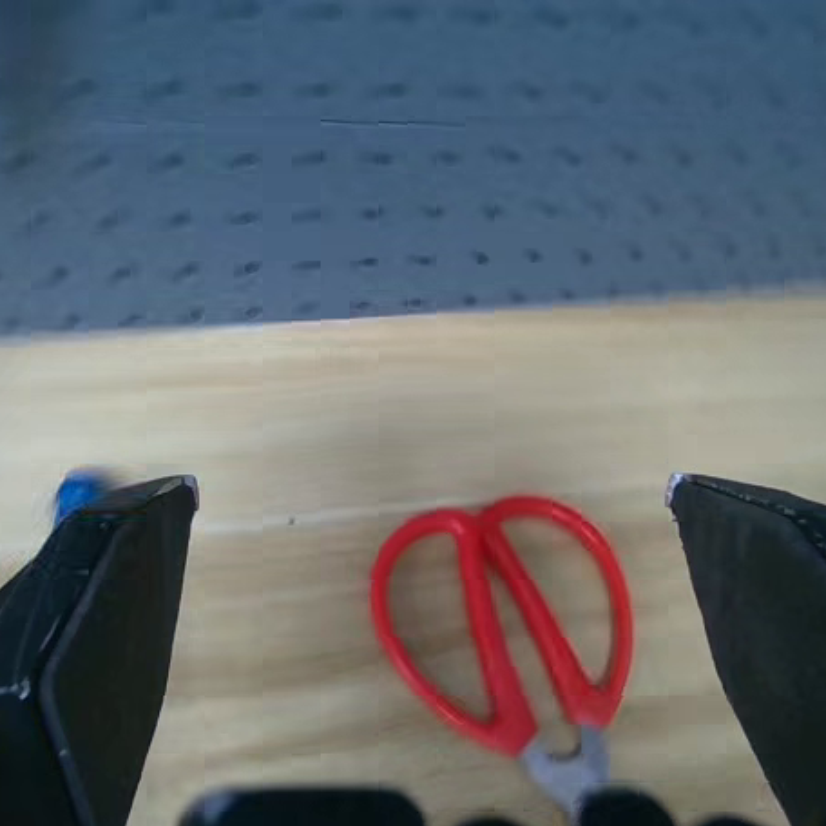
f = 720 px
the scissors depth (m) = 0.229
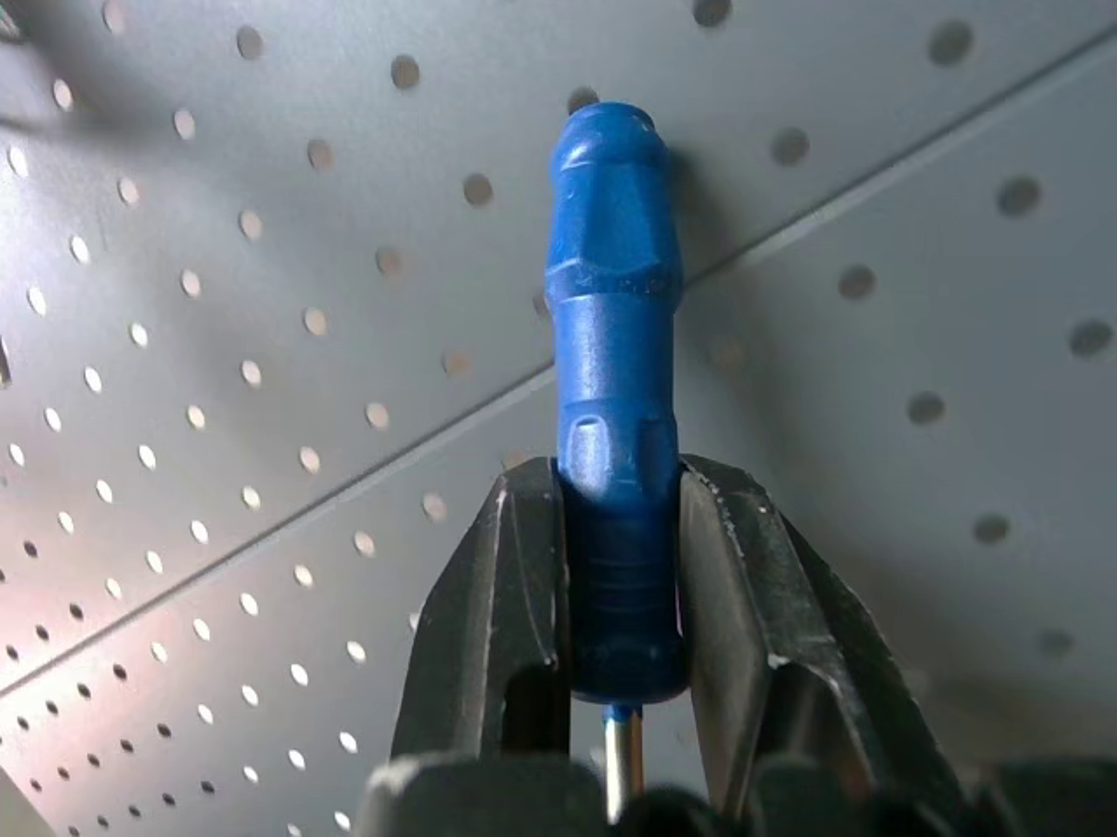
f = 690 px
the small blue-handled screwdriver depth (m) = 0.091
